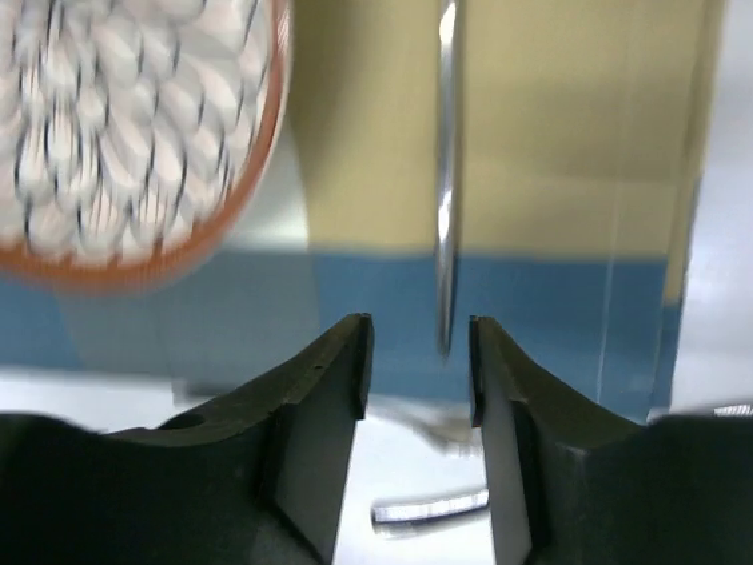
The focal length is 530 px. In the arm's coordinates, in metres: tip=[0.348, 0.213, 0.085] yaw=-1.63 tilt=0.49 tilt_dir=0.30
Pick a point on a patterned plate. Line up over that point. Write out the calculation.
Patterned plate: at (143, 51)
Spot straight below the gripper: (457, 242)
Offset right in the image ≈ -0.117 m
Offset up in the image ≈ 0.070 m
Image right, in the arm's axes = (cos(yaw), sin(yaw)) = (cos(-1.63), sin(-1.63)) = (-0.059, -0.998)
Image up, in the arm's axes = (-sin(yaw), cos(yaw)) = (0.998, -0.059)
Move = offset right × image right + offset up × image up = -0.117 × (-0.059, -0.998) + 0.070 × (0.998, -0.059) = (0.077, 0.113) m
Goal = tip + move = (0.348, 0.213) + (0.077, 0.113) = (0.425, 0.326) m
Length of the move = √(0.077² + 0.113²) = 0.137 m
Lined up already (within 0.02 m)? 0.137 ≥ 0.02, so no
